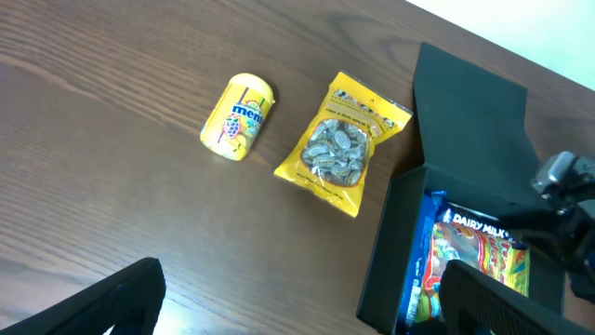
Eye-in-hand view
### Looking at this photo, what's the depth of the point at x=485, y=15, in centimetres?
48.4 centimetres

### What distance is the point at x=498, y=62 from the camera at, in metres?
0.507 metres

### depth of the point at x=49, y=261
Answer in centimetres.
31.1 centimetres

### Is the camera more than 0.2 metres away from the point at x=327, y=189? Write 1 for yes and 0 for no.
1

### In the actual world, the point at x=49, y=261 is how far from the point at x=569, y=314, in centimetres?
65.6 centimetres

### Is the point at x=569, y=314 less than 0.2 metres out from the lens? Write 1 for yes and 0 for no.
0

